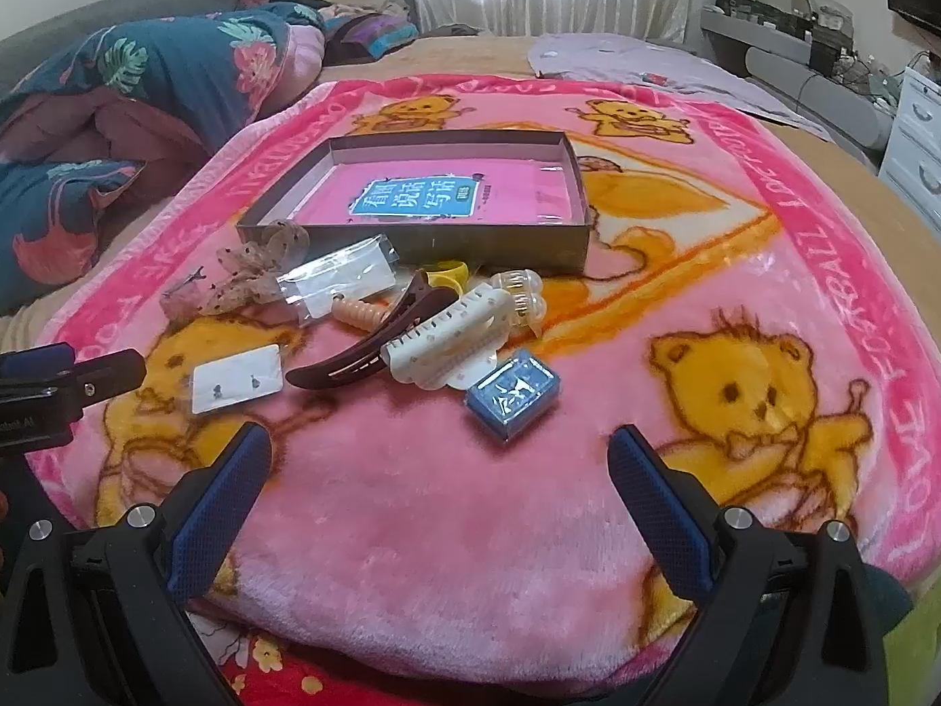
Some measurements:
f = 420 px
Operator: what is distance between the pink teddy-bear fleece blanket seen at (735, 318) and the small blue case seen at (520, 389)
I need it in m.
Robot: 0.185 metres
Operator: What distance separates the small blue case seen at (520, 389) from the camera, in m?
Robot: 0.205 metres
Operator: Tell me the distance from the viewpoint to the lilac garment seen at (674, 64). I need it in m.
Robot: 1.021 metres
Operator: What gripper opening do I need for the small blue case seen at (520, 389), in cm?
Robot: 4.3 centimetres
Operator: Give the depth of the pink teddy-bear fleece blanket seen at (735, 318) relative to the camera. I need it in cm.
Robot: 24.9 centimetres
